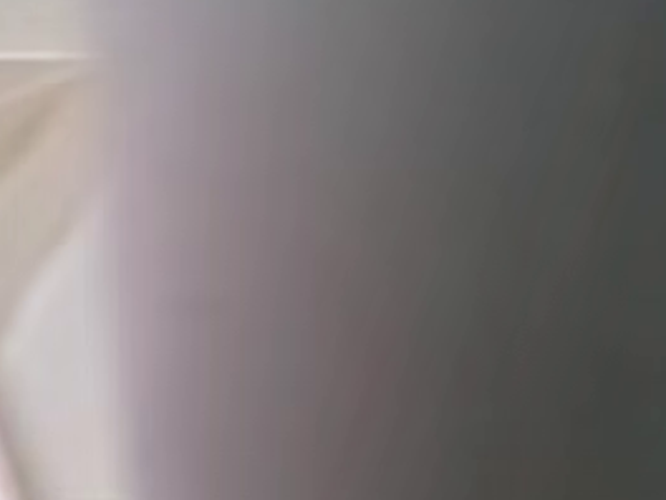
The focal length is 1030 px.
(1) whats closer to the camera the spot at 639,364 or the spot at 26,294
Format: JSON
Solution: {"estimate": "spot at 639,364"}
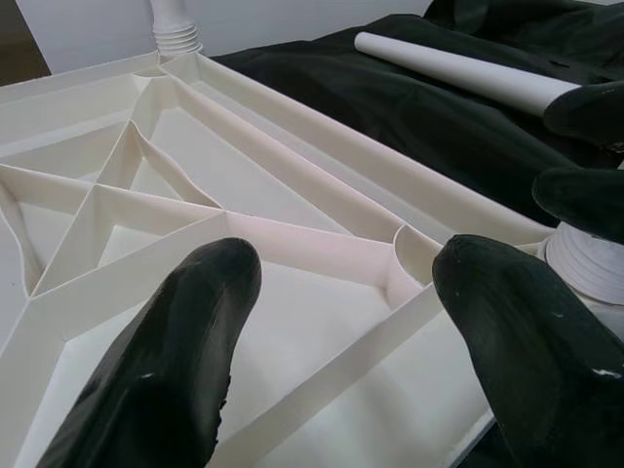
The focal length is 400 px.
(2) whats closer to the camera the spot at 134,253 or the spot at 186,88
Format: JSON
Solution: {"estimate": "spot at 134,253"}
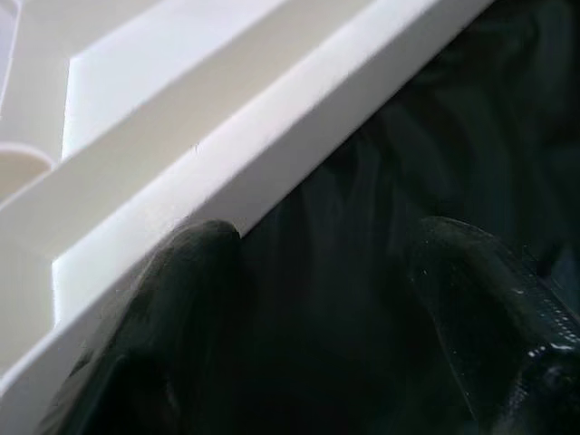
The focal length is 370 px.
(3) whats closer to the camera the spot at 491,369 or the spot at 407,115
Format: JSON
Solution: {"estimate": "spot at 491,369"}
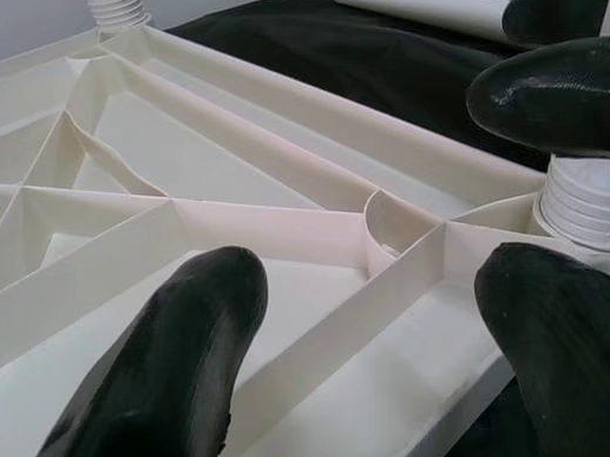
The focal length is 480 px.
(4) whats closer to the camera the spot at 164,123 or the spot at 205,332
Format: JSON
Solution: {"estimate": "spot at 205,332"}
